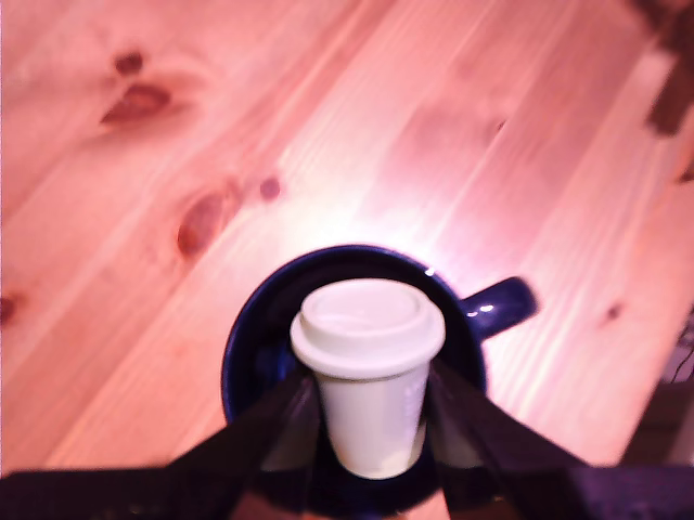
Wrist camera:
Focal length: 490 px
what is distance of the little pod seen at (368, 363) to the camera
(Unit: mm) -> 103 mm
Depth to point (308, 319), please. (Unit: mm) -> 113 mm
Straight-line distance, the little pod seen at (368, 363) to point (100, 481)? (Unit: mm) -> 56 mm
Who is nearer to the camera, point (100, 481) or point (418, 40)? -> point (100, 481)
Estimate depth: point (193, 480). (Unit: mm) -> 60 mm
